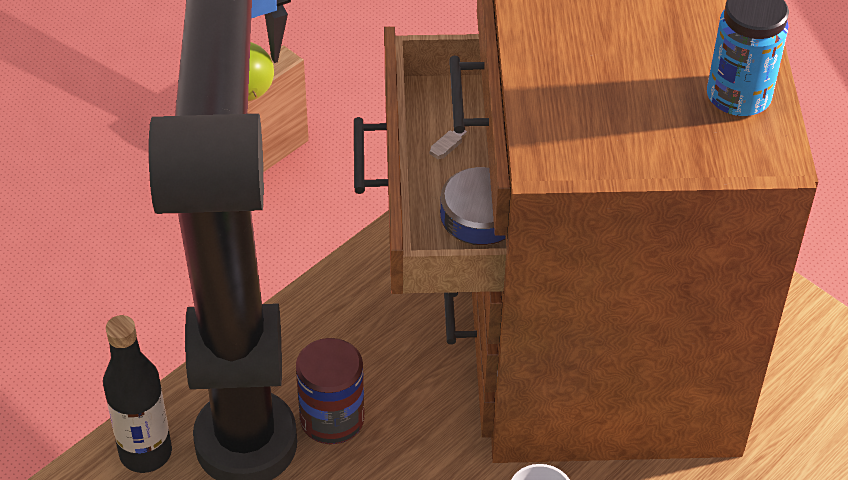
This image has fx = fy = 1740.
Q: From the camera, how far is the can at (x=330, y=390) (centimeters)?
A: approx. 190 cm
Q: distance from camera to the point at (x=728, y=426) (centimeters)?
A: approx. 193 cm
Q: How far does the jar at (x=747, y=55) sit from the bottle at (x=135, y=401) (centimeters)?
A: approx. 73 cm
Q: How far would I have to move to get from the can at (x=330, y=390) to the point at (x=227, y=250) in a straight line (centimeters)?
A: approx. 32 cm
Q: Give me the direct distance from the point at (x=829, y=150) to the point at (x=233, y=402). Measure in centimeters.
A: approx. 204 cm
